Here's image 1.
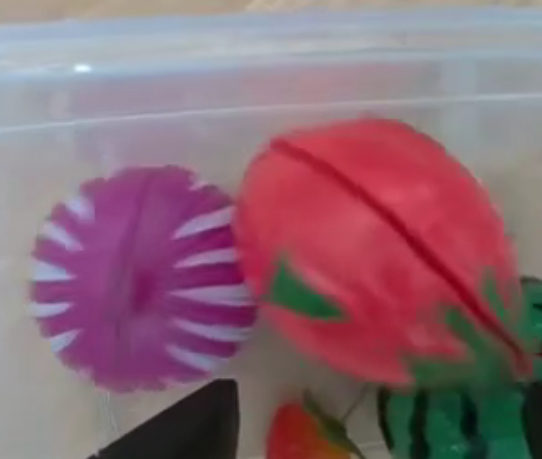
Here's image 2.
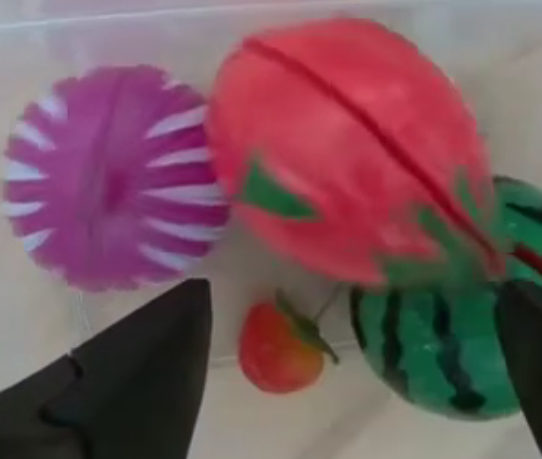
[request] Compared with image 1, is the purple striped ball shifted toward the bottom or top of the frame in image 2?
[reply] top
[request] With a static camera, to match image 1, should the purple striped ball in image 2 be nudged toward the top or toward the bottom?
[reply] toward the bottom
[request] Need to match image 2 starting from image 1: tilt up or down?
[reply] down
